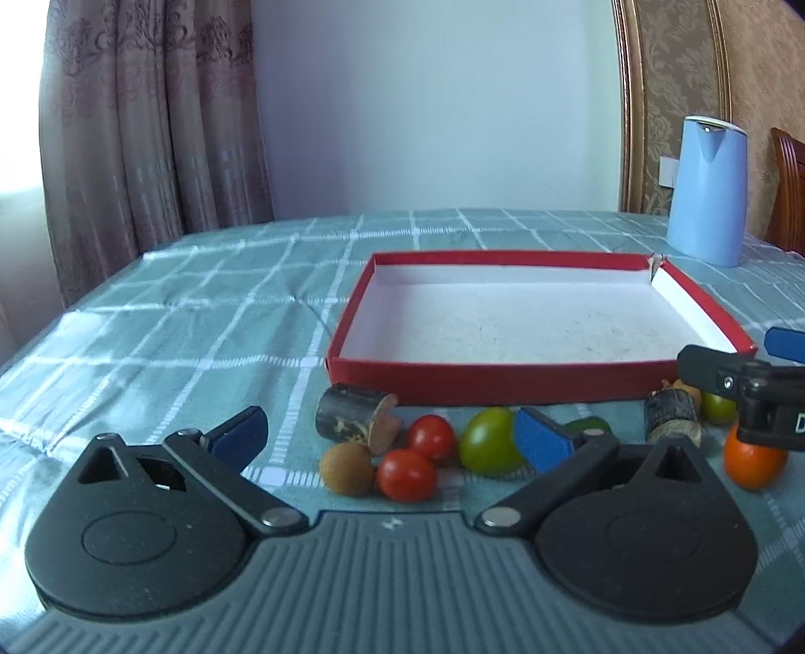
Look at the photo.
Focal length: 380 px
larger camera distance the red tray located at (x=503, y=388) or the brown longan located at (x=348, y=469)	The red tray.
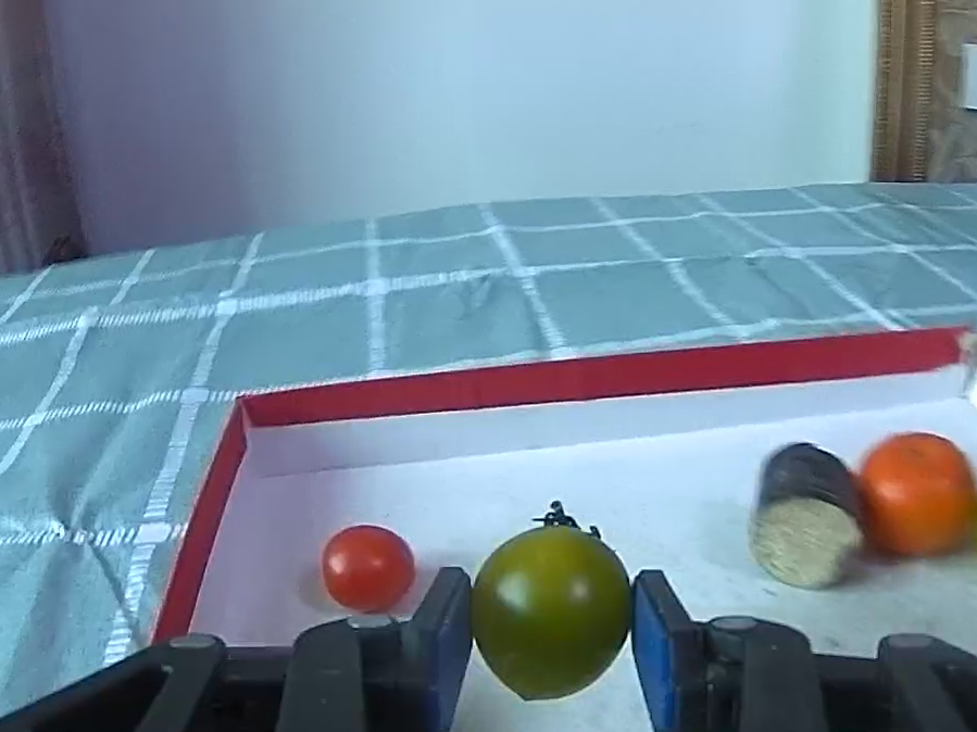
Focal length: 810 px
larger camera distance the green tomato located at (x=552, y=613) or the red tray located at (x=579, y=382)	The red tray.
